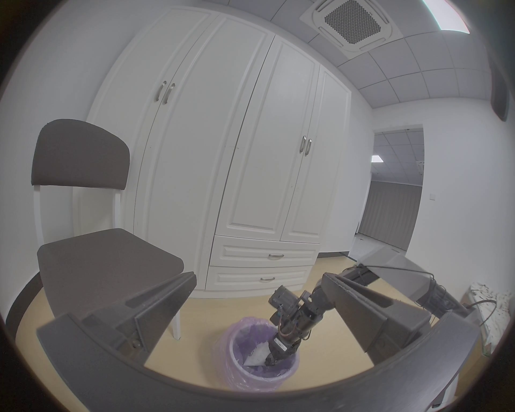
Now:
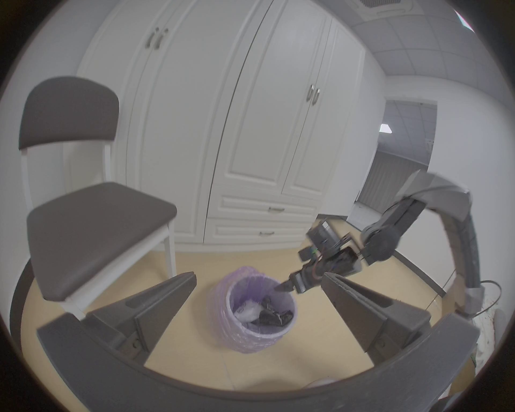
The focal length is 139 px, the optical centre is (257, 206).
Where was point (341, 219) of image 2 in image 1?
[343, 255]
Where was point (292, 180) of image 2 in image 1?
[290, 228]
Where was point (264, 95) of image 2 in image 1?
[261, 152]
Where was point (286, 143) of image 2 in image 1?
[282, 194]
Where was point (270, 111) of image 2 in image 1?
[267, 166]
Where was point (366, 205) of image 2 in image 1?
[367, 236]
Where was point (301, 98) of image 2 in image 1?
[295, 150]
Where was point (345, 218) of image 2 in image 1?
[347, 253]
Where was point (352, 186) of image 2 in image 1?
[350, 221]
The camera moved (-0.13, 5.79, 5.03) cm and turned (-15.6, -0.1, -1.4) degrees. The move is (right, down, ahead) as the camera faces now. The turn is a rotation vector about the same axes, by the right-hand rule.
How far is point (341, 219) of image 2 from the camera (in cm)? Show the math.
Match in image 1: (343, 255)
Lens distortion: too large to triangulate
Estimated depth ≈ 230.4 cm
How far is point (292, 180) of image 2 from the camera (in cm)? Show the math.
Match in image 1: (290, 228)
Lens distortion: small
Corrected for the turn = (290, 228) rotated by (15.6, 0.1, 1.4) degrees = (290, 191)
Parallax in y = 191 − 180 = 11 px
Pixels from centre = 191 − 206 = -15 px
Depth = (focal length × move down − pixels from centre × move ahead) ÷ parallax = (139 × 5.79 − (-15) × 5.03) ÷ 11 = (804.81 − (-75.45)) ÷ 11 = 880.26 ÷ 11 = 80.0 cm
